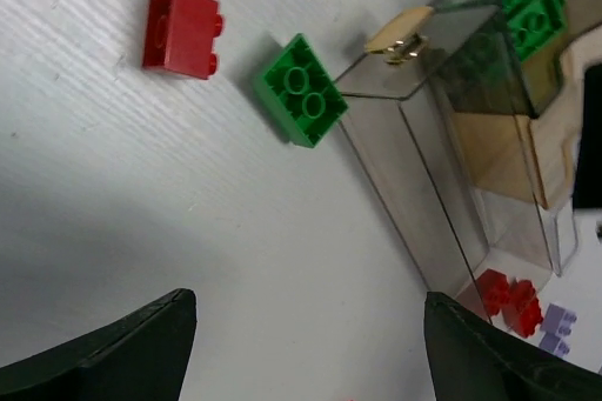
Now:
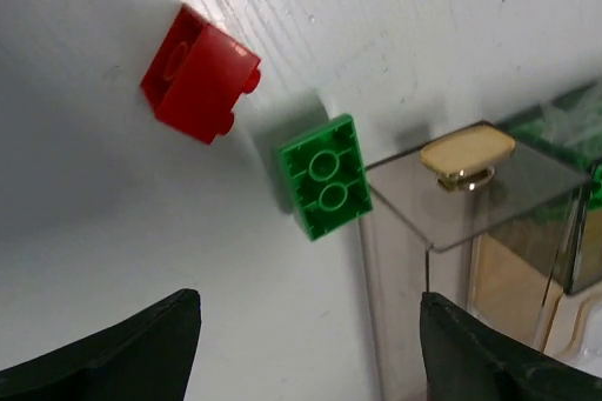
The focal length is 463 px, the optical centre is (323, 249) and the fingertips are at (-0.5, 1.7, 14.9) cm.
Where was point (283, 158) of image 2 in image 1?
[264, 82]
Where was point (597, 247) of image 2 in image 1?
[544, 78]
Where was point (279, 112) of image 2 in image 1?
[248, 58]
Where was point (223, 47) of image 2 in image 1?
[190, 2]
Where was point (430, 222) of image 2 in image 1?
[394, 91]
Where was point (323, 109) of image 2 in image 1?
[279, 46]
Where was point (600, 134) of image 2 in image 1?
out of view
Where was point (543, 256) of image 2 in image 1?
[501, 99]
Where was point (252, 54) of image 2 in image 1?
[211, 0]
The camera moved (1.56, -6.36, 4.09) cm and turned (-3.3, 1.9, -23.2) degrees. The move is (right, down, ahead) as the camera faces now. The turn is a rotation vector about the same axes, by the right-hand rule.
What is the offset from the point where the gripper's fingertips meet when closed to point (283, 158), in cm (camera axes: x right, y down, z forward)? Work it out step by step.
Same point in image 1: (264, 82)
Lens distortion: small
Without the rotation = (264, 82) rotated by (3.3, -1.9, 23.2) degrees = (325, 38)
Disparity in y = 38 - 158 = -120 px
Pixels from centre = 38 - 249 = -211 px
Depth = (focal length · move down - pixels from centre · move ahead) / disparity = (463 · (-6.36) - (-211) · 4.09) / (-120) = (-2944.68 - (-862.99)) / (-120) = -2081.69 / (-120) = 17.3 cm
Right of the camera = (x - centre x) · depth / focal length = (283 - 323) · 17.3 / 463 = -1.5 cm
Down from the camera = (y - centre y) · depth / focal length = (158 - 249) · 17.3 / 463 = -3.4 cm
From the fingertips = (right, down, depth) - fingertips = (-1.5, -3.4, 17.3) - (-0.5, 1.7, 14.9) = (-1.0, -5.1, 2.4) cm
Between the fingers? no
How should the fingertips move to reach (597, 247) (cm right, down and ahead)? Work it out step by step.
Same point in image 1: (544, 78)
Lens distortion: small
Without the rotation = (544, 78) rotated by (3.3, -1.9, 23.2) degrees = (584, 150)
Disparity in y = 150 - 247 = -97 px
Pixels from centre = 150 - 249 = -99 px
Depth = (focal length · move down - pixels from centre · move ahead) / disparity = (463 · (-6.36) - (-99) · 4.09) / (-97) = (-2944.68 - (-404.91)) / (-97) = -2539.77 / (-97) = 26.2 cm
Right of the camera ≈ 15.7 cm
Down from the camera ≈ -0.1 cm
From the fingertips = (right, down, depth) - fingertips = (15.7, -0.1, 26.2) - (-0.5, 1.7, 14.9) = (16.2, -1.8, 11.3) cm
Between the fingers? no
